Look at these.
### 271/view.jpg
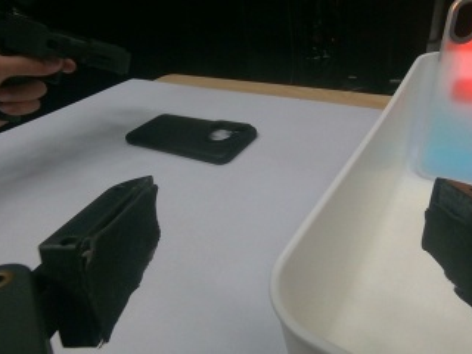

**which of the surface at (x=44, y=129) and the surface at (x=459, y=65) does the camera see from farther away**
The surface at (x=44, y=129).

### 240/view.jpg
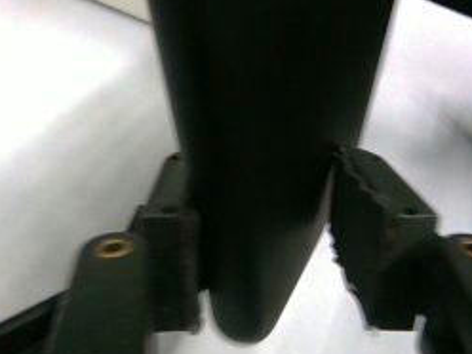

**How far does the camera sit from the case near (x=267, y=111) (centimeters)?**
7 centimetres.

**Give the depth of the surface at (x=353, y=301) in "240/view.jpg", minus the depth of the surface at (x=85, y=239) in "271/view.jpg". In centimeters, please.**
14 centimetres.

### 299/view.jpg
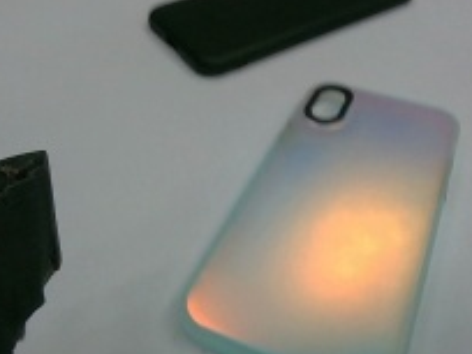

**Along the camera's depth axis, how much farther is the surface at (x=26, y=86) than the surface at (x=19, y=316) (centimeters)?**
19 centimetres.

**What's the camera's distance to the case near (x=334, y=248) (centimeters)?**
19 centimetres.

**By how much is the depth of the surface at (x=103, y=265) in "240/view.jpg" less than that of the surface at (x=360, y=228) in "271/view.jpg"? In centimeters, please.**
12 centimetres.

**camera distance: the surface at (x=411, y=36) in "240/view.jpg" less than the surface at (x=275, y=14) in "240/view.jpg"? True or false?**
False.

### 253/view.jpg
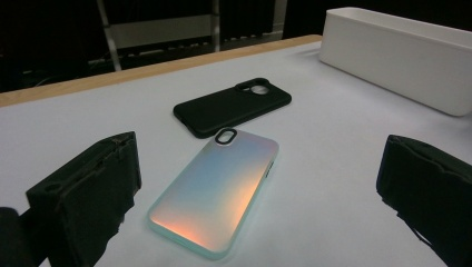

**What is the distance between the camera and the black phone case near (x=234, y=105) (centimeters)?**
33 centimetres.

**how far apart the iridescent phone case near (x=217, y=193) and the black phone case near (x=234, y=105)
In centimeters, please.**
15 centimetres.

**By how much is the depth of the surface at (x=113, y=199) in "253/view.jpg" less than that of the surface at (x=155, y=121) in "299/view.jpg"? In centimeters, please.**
17 centimetres.

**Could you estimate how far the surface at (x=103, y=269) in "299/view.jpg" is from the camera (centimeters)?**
19 centimetres.

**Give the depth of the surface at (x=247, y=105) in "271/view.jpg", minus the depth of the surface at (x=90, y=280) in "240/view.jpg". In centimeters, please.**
41 centimetres.

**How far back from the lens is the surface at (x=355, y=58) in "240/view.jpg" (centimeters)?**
9 centimetres.

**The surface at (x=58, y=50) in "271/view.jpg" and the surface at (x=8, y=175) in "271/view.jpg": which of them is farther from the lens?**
The surface at (x=8, y=175) in "271/view.jpg".

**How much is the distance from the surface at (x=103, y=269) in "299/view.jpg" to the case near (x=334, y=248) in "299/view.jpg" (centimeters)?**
9 centimetres.

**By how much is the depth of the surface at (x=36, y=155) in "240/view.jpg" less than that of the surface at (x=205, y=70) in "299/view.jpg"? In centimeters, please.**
4 centimetres.

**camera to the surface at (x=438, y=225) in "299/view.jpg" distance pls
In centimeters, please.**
20 centimetres.

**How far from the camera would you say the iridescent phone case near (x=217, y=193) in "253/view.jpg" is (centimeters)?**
22 centimetres.

